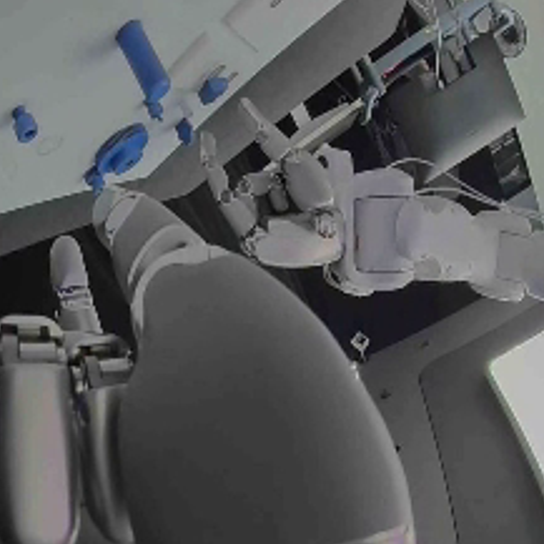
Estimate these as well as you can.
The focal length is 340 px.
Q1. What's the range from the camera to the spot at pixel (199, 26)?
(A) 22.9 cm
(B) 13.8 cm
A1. (A) 22.9 cm

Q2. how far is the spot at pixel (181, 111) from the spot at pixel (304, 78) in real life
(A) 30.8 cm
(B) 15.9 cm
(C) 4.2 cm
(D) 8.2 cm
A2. (A) 30.8 cm

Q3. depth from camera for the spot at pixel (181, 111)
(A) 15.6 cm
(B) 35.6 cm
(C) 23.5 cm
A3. (B) 35.6 cm

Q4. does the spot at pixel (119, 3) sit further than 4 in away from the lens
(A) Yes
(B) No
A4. (A) Yes

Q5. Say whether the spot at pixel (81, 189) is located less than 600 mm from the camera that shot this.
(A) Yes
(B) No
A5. (A) Yes

